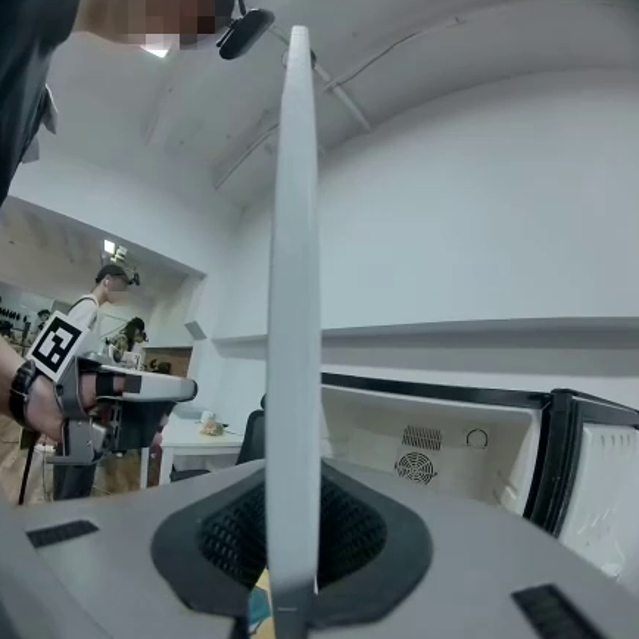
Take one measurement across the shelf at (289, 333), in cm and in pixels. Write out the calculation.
True size ≈ 1.6 cm
Edge pixels: (269, 333), (322, 334)
Size in pixels = √((322 − 269)² + (334 − 333)²) = 53 px
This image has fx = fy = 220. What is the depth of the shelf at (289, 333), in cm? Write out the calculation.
Depth = focal length × true size ÷ size in pixels = 220 × 1.6 ÷ 53 = 6.6 cm
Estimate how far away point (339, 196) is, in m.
1.226
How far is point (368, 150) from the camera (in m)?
1.123
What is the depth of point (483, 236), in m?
0.617
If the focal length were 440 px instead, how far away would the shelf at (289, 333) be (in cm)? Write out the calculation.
Depth = focal length × true size ÷ size in pixels = 440 × 1.6 ÷ 53 = 13.3 cm
